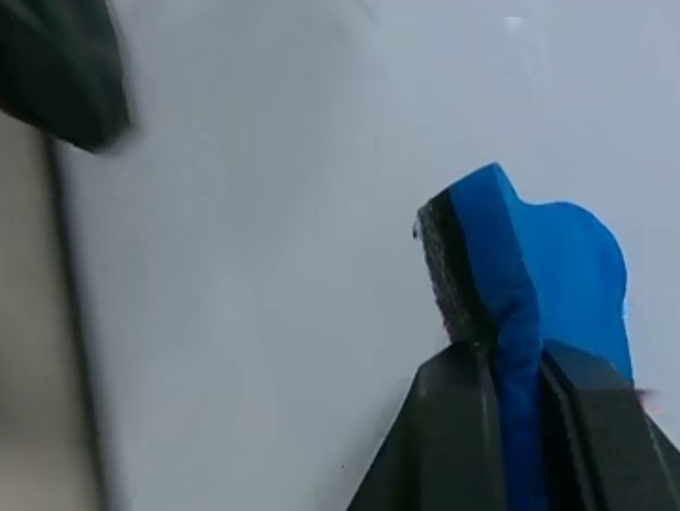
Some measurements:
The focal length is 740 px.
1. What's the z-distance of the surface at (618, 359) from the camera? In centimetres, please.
9.8 centimetres
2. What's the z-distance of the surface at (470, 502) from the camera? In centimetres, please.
6.3 centimetres
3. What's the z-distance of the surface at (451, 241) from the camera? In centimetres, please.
10.2 centimetres
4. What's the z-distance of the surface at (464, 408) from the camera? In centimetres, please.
7.4 centimetres
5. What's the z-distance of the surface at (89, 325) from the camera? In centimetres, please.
18.6 centimetres
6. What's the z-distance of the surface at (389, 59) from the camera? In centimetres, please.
16.6 centimetres
